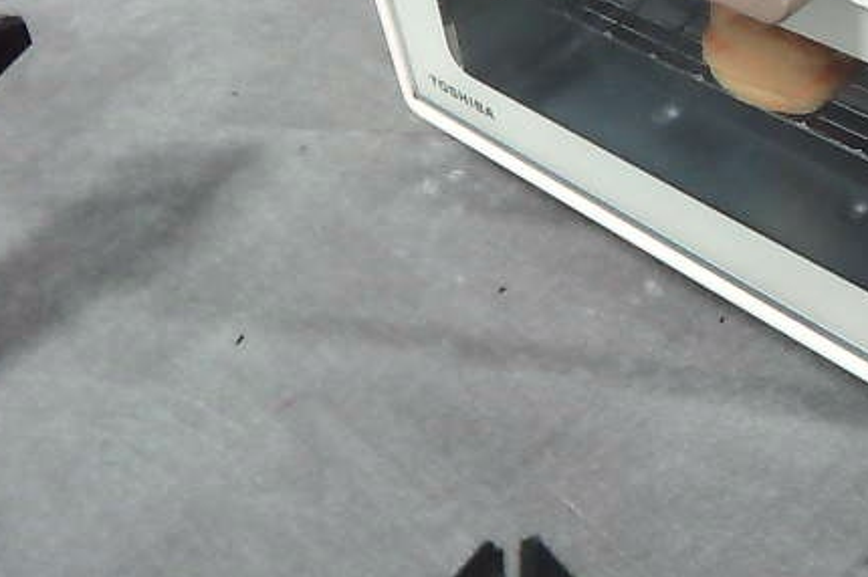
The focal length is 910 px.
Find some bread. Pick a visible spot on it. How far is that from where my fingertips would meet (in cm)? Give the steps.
Where the fingertips would meet: pixel (513, 570), depth ≈ 12.3 cm
Bread: pixel (770, 67), depth ≈ 29.7 cm
Forward = object depth − fingertip depth = 29.7 − 12.3 = 17.4 cm
Right of the fingertips ≈ 8.5 cm
Down from the fingertips ≈ -12.2 cm
Distance = √(forward² + right² + down²) = √(17.4² + 8.5² + (-12.2)²) = 22.9 cm
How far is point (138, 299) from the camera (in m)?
0.441
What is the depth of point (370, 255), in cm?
43.9
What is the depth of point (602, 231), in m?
0.429
